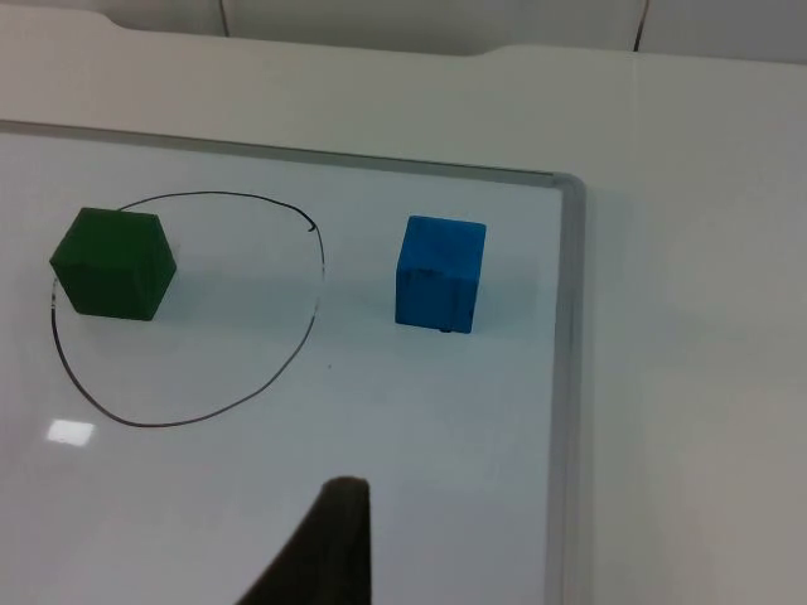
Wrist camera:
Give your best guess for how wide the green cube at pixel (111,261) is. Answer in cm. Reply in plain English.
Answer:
To grasp the green cube at pixel (111,261), the gripper must open about 7.8 centimetres.
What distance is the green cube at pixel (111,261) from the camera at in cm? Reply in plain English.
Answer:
The z-distance from the camera to the green cube at pixel (111,261) is 46.1 centimetres.
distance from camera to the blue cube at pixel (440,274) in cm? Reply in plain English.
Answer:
From the lens, the blue cube at pixel (440,274) is about 45.5 centimetres away.
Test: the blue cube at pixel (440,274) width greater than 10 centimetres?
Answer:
no
